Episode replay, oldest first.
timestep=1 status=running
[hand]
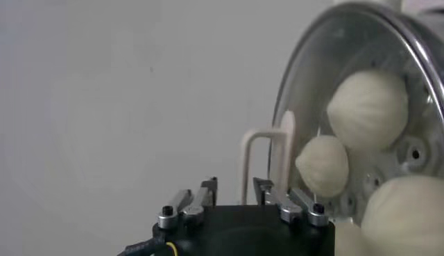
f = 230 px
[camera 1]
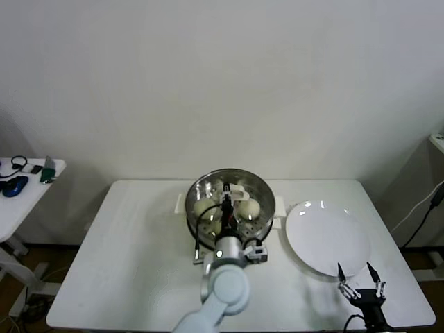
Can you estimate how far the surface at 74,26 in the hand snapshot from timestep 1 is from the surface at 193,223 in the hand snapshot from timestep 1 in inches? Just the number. 19.7
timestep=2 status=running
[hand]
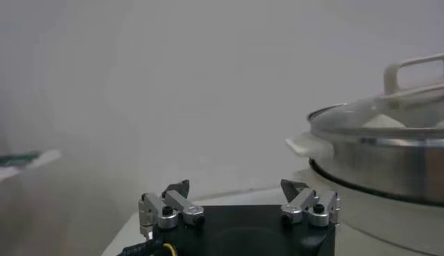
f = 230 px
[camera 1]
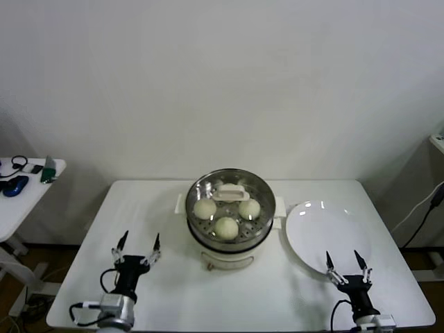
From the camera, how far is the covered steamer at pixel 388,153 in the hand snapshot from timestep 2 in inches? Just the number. 8.6
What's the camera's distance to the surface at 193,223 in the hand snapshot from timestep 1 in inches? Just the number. 5.9
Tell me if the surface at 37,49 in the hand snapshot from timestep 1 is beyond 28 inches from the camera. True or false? False
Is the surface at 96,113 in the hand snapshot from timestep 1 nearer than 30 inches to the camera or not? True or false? True
